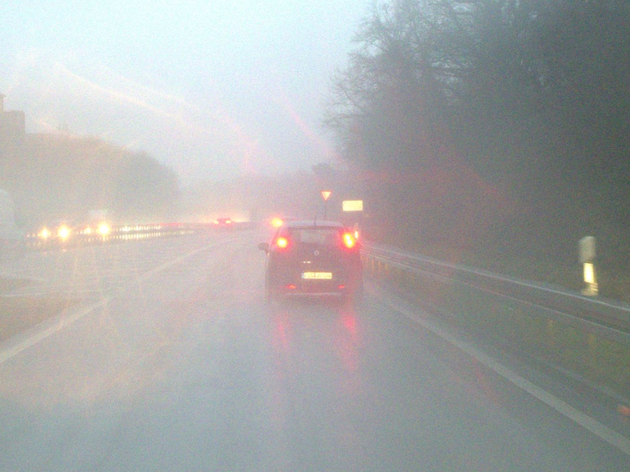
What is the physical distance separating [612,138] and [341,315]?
1244 cm

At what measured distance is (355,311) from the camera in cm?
2698

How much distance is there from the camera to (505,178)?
600 inches

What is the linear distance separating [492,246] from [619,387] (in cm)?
178

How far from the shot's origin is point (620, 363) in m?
15.2

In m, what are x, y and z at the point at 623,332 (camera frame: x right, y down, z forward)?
(2.82, 0.88, 14.94)

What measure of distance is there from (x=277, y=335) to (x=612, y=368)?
492 inches

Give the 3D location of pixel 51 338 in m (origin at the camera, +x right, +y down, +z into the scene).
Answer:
(-3.23, 1.26, 19.90)

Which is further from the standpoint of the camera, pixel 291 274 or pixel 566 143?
pixel 291 274

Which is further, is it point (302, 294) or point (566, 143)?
point (302, 294)

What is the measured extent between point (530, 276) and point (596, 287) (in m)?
0.61

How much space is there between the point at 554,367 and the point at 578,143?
2055mm

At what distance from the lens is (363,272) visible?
2712 cm

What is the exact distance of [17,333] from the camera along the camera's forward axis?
2119 cm

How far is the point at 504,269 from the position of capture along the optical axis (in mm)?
15099

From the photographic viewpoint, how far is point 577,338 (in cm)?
1501

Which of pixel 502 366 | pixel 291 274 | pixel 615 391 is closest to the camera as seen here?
pixel 615 391

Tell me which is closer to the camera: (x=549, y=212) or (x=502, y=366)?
(x=549, y=212)

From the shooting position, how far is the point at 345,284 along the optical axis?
27020mm

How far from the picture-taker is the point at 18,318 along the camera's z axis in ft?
78.2

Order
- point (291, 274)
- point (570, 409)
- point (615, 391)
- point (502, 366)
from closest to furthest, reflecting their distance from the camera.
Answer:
1. point (570, 409)
2. point (615, 391)
3. point (502, 366)
4. point (291, 274)

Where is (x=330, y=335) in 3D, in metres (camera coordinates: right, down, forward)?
(0.26, 1.65, 27.02)

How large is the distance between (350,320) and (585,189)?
12.4 meters
